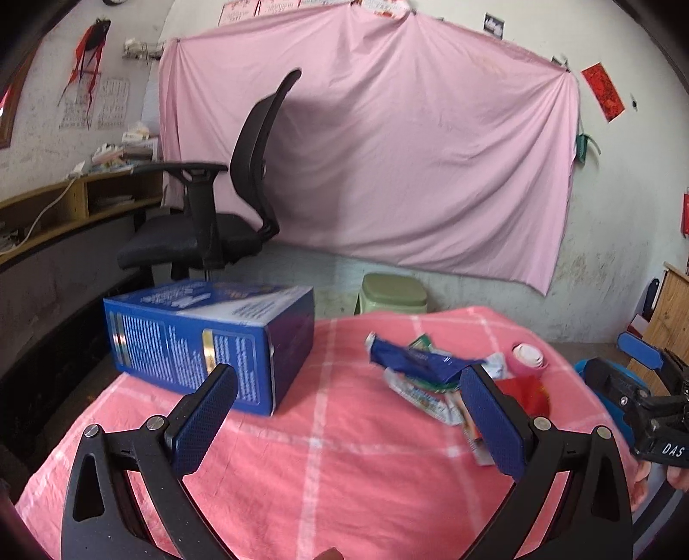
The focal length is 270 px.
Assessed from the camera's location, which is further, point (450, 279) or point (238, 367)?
point (450, 279)

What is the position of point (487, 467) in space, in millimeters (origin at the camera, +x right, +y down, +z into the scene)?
(101, 126, 137)

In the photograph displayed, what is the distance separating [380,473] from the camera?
0.460 ft

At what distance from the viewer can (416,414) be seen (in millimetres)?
190

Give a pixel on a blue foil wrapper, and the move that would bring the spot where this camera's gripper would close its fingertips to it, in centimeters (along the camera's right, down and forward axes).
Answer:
(418,360), offset (6.6, 2.9, 9.7)

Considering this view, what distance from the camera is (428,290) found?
43.68 inches

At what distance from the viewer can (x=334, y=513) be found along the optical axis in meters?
0.11

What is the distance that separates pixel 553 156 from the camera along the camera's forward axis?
751 millimetres

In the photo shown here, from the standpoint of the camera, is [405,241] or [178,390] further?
[405,241]

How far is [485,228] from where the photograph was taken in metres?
0.93

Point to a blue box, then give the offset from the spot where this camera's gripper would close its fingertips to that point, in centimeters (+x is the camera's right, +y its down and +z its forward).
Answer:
(207, 340), offset (-9.3, -0.1, 2.8)

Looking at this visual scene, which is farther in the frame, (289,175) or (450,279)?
(450,279)

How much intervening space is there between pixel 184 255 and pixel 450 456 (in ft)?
2.08

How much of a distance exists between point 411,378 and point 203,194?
528 mm

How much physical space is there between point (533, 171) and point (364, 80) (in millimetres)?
758

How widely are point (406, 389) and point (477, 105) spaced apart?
1.07 m

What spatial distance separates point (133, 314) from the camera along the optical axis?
162mm

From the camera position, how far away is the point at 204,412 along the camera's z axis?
7.4 centimetres

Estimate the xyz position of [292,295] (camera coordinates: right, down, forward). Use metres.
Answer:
(-0.050, 0.005, 0.242)
